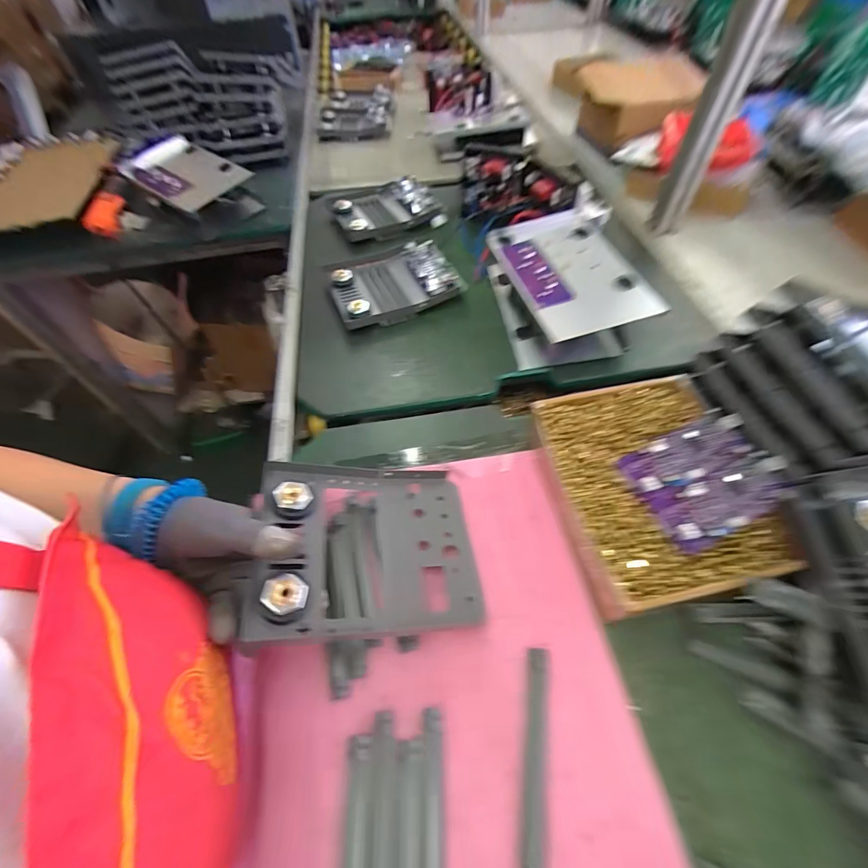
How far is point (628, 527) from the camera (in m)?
0.36
